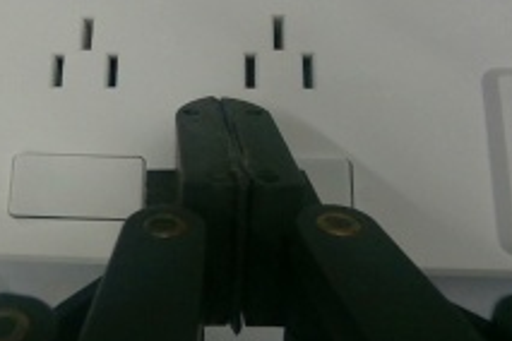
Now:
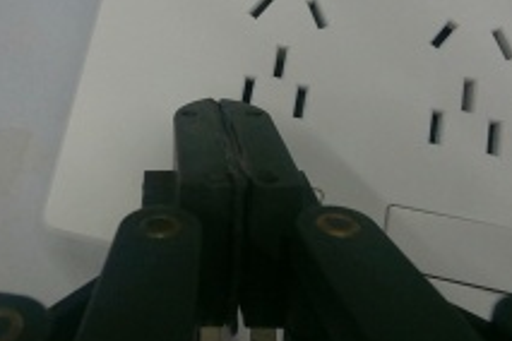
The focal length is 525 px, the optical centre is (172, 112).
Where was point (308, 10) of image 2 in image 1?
out of view
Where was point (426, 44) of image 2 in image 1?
out of view
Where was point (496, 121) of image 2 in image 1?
[114, 54]
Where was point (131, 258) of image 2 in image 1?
on the gripper
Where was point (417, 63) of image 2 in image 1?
[39, 12]
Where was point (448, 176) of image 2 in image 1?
[70, 116]
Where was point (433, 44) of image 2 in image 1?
out of view
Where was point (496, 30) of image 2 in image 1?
out of view
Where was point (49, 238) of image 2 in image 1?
out of view
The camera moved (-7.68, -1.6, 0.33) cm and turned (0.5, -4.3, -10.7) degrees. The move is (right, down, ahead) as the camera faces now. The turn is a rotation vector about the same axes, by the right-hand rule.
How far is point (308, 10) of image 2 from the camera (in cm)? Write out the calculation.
In image 1: out of view, so can't triangulate
Depth ≈ 13.2 cm
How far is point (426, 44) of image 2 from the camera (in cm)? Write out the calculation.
In image 1: out of view, so can't triangulate
Depth ≈ 12.7 cm
